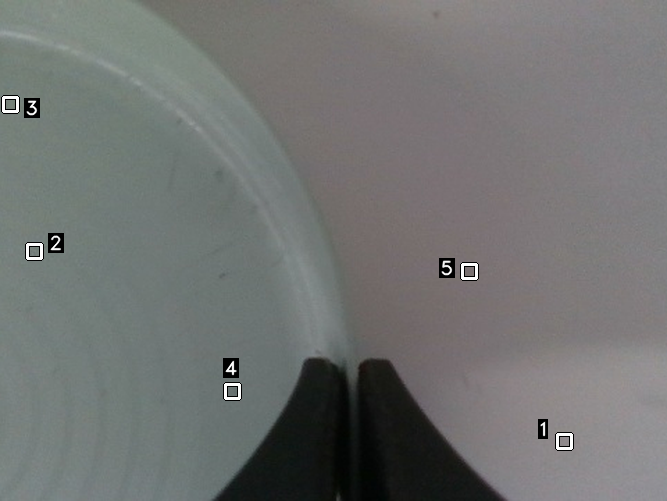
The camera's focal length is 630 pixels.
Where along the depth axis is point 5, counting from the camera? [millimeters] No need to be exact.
Around 141 millimetres.
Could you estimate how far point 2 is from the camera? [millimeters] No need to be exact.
Roughly 134 millimetres from the viewpoint.
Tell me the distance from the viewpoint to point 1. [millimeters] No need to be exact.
About 141 millimetres from the camera.
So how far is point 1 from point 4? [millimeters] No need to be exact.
About 74 millimetres, straight-line.
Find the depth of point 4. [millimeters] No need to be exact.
Around 134 millimetres.
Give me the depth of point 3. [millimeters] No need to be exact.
137 millimetres or so.
